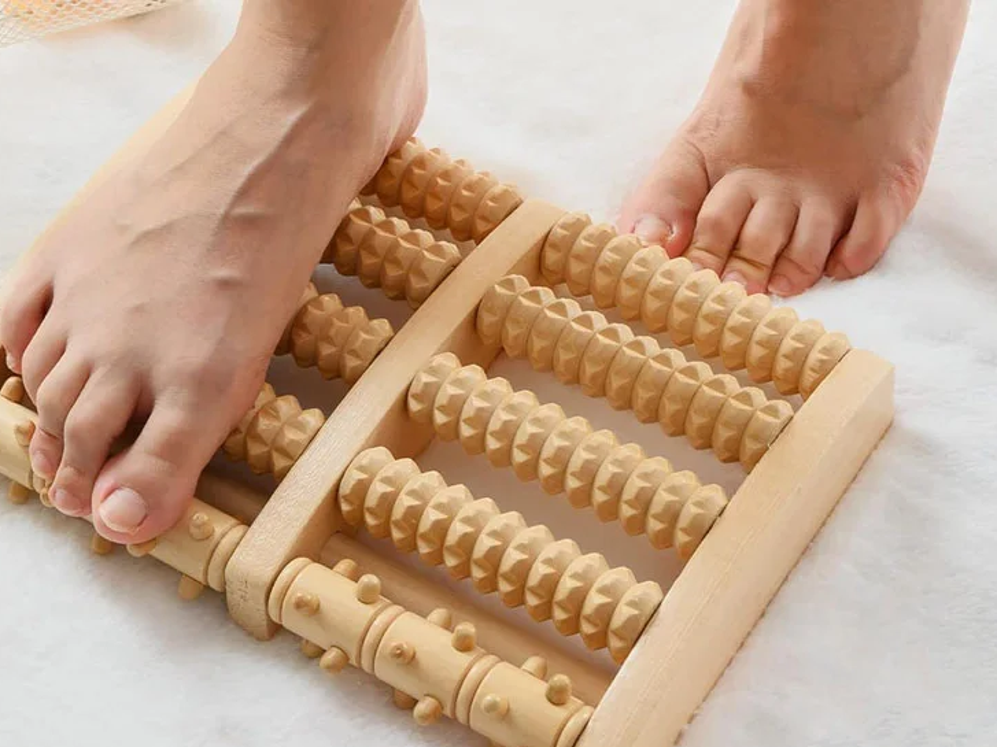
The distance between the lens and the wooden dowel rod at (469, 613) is 80 centimetres.
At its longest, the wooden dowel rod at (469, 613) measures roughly 11 centimetres.
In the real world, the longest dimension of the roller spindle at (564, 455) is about 12 centimetres.
